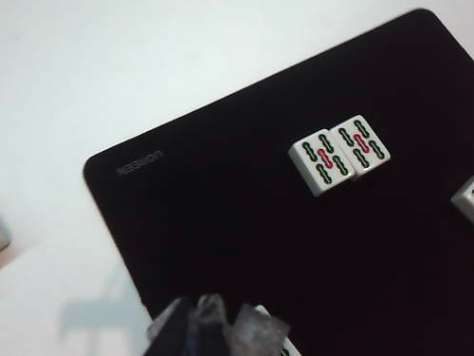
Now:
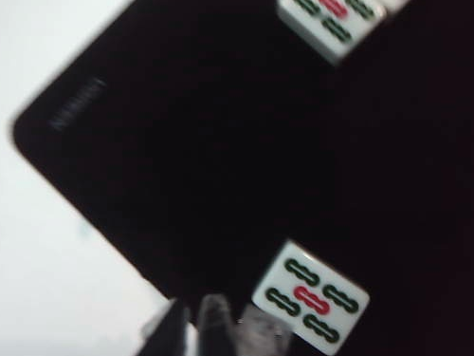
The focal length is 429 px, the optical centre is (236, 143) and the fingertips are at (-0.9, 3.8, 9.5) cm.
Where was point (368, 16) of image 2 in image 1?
[343, 172]
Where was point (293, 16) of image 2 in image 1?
[299, 156]
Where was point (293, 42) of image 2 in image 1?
[293, 172]
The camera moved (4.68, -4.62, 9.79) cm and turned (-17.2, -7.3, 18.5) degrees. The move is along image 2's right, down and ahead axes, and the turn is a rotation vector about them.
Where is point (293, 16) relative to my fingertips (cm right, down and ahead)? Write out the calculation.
Match in image 1: (299, 156)
Lens distortion: small
With the camera's turn undone = (299, 156) rotated by (17.2, 7.3, -18.5) degrees = (339, -7)
Shift in x = 339 - 293 = 46 px
Pixels from centre = 339 - 236 = 103 px
Depth = (focal length * move right - pixels from centre * move ahead) / shift = (429 * 4.68 - 103 * 9.79) / 46 = (2007.72 - 1008.37) / 46 = 999.35 / 46 = 21.7 cm
Right of the camera = (x - centre x) * depth / focal length = (293 - 236) * 21.7 / 429 = 2.9 cm
Down from the camera = (y - centre y) * depth / focal length = (16 - 143) * 21.7 / 429 = -6.4 cm
Offset = (right, down, depth) - fingertips = (2.9, -6.4, 21.7) - (-0.9, 3.8, 9.5) = (3.8, -10.2, 12.2) cm
Is that point where the fingertips would close? no
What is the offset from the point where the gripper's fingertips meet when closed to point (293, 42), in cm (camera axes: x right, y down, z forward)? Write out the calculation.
Match in image 1: (293, 172)
Lens distortion: small
With the camera's turn undone = (293, 172) rotated by (17.2, 7.3, -18.5) degrees = (337, 12)
Shift in x = 337 - 293 = 44 px
Pixels from centre = 337 - 236 = 101 px
Depth = (focal length * move right - pixels from centre * move ahead) / shift = (429 * 4.68 - 101 * 9.79) / 44 = (2007.72 - 988.79) / 44 = 1018.93 / 44 = 23.2 cm
Right of the camera = (x - centre x) * depth / focal length = (293 - 236) * 23.2 / 429 = 3.1 cm
Down from the camera = (y - centre y) * depth / focal length = (42 - 143) * 23.2 / 429 = -5.5 cm
Offset = (right, down, depth) - fingertips = (3.1, -5.5, 23.2) - (-0.9, 3.8, 9.5) = (4.0, -9.3, 13.7) cm
Is that point where the fingertips would close? no
